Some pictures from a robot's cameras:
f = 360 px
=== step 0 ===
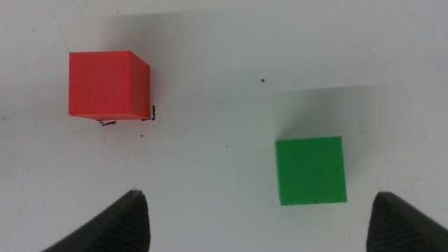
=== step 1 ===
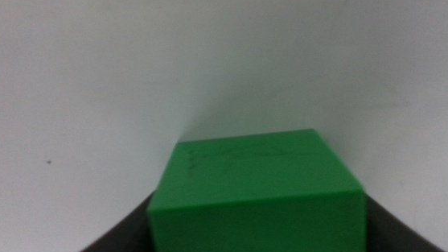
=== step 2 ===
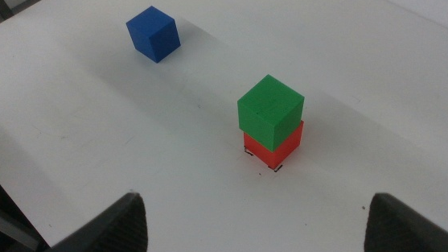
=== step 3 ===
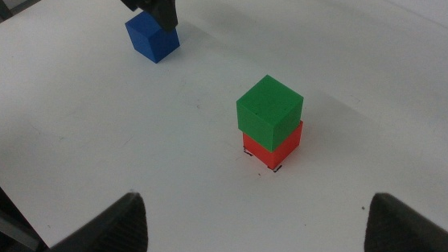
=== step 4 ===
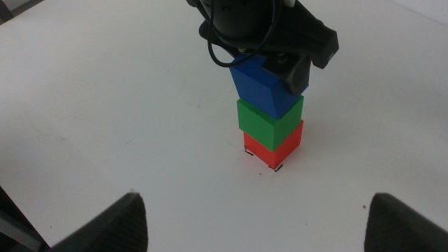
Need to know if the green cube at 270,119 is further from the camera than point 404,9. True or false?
false
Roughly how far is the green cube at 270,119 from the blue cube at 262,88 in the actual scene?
5.4cm
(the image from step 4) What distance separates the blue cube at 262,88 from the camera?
32.3cm
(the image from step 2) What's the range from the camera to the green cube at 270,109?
37.4cm
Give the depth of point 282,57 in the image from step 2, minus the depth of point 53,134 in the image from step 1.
41.1cm
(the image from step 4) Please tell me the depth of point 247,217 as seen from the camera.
41.3cm
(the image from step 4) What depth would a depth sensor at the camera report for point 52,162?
47.8cm
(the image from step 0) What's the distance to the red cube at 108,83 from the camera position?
27.0cm
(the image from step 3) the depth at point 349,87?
50.4cm
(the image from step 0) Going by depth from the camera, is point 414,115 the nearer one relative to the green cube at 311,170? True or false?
false
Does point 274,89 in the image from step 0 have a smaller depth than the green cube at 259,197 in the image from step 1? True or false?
false
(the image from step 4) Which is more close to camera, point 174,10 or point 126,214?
point 126,214
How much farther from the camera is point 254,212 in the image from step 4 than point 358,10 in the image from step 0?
9.3cm
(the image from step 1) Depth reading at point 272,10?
12.0cm
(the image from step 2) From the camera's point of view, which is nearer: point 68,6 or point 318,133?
point 318,133
